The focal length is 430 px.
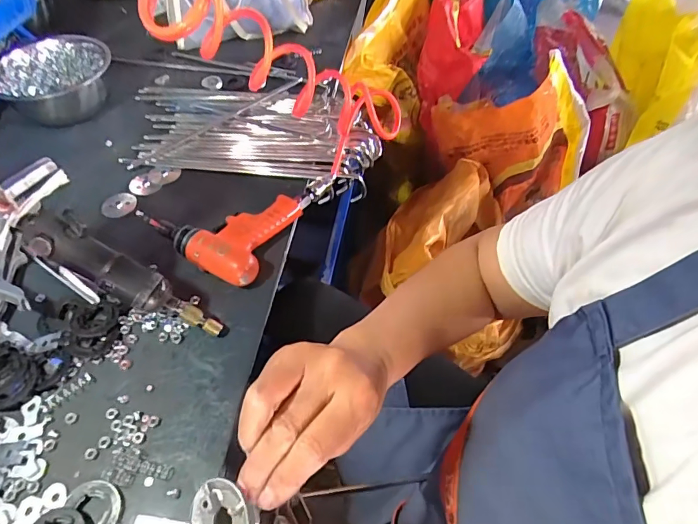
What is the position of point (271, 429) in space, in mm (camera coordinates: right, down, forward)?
(-44, 95, 246)

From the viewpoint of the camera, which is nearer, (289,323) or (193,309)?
(193,309)

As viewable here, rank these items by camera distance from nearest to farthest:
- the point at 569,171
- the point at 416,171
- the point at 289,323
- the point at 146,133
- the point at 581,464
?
the point at 581,464 → the point at 289,323 → the point at 146,133 → the point at 569,171 → the point at 416,171

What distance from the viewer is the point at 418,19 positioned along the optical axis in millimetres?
1010

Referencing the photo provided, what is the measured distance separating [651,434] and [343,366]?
15.7 centimetres

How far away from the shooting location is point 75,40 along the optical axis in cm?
75.0

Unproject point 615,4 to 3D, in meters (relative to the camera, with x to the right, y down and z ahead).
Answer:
(1.302, -1.257, 2.116)

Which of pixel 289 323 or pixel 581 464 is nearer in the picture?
pixel 581 464

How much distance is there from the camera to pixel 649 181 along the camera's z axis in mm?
237

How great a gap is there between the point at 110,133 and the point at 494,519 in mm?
738

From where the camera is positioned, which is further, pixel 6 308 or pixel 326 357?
pixel 6 308

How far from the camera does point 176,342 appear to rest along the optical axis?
469 millimetres

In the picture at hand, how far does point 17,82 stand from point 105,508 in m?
0.69

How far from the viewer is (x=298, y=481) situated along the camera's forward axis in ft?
0.78

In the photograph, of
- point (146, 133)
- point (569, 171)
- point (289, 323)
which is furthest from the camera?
point (569, 171)

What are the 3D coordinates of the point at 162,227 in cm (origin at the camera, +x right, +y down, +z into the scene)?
(-23.5, -4.3, 54.6)

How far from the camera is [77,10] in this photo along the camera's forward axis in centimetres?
105.6

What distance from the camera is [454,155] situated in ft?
3.37

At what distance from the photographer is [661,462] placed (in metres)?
0.20

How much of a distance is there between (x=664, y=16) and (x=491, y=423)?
1.07 meters

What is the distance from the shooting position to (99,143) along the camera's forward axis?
684 mm

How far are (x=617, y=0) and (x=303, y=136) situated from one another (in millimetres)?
2278

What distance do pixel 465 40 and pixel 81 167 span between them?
91.5cm
